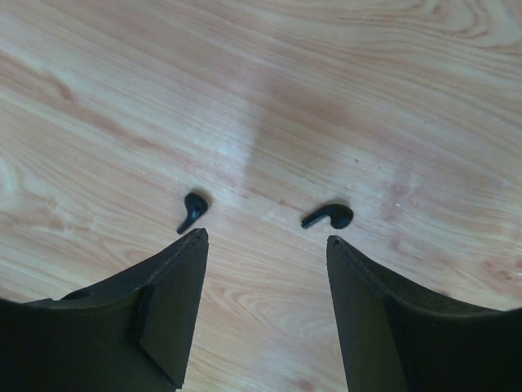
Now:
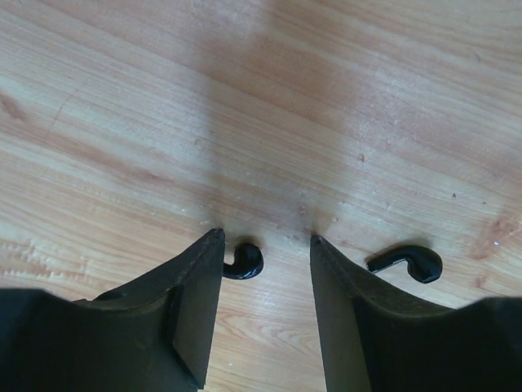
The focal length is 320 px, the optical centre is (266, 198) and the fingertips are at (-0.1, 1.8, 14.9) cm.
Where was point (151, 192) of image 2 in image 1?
[144, 155]
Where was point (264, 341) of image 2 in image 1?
[227, 307]
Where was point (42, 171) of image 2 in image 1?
[75, 138]
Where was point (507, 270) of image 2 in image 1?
[413, 231]
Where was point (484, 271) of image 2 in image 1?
[395, 232]
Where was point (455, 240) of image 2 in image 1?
[366, 201]
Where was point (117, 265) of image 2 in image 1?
[114, 221]
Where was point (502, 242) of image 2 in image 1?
[402, 203]
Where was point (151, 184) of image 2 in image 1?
[145, 148]
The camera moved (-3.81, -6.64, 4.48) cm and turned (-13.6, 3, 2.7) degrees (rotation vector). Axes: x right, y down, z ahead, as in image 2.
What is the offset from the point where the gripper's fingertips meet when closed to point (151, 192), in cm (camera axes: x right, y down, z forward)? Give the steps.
In image 1: (144, 155)
Lens distortion: small
Corrected for the turn = (144, 155) rotated by (13.6, -3, -2.7) degrees = (112, 78)
Shift in y = 78 − 192 = -114 px
Pixels from centre = 78 − 198 = -120 px
Depth = (focal length × move down − pixels from centre × move ahead) / shift = (320 × (-6.64) − (-120) × 4.48) / (-114) = (-2124.8 − (-537.6)) / (-114) = -1587.2 / (-114) = 13.9 cm
Right of the camera = (x − centre x) × depth / focal length = (151 − 266) × 13.9 / 320 = -5.0 cm
Down from the camera = (y − centre y) × depth / focal length = (192 − 198) × 13.9 / 320 = -0.3 cm
From the fingertips = (right, down, depth) − fingertips = (-5.0, -0.3, 13.9) − (-0.1, 1.8, 14.9) = (-4.9, -2.1, -1.0) cm
Would closing now pinch that exact spot? no
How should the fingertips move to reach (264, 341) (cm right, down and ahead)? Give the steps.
In image 1: (227, 307)
Lens distortion: small
Corrected for the turn = (227, 307) rotated by (13.6, -3, -2.7) degrees = (215, 230)
Shift in y = 230 − 341 = -111 px
Pixels from centre = 230 − 198 = 32 px
Depth = (focal length × move down − pixels from centre × move ahead) / shift = (320 × (-6.64) − 32 × 4.48) / (-111) = (-2124.8 − 143.36) / (-111) = -2268.16 / (-111) = 20.4 cm
Right of the camera = (x − centre x) × depth / focal length = (264 − 266) × 20.4 / 320 = -0.1 cm
Down from the camera = (y − centre y) × depth / focal length = (341 − 198) × 20.4 / 320 = 9.1 cm
From the fingertips = (right, down, depth) − fingertips = (-0.1, 9.1, 20.4) − (-0.1, 1.8, 14.9) = (0.0, 7.3, 5.5) cm
Would closing now pinch that exact spot? no
